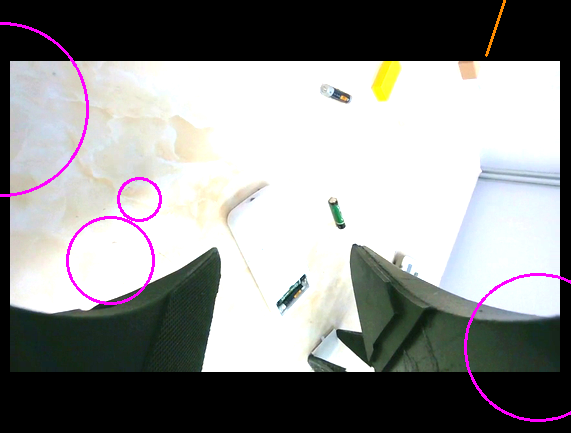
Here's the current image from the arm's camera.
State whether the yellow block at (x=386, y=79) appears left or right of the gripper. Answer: Right.
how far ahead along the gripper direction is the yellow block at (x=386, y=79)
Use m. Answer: About 0.252 m.
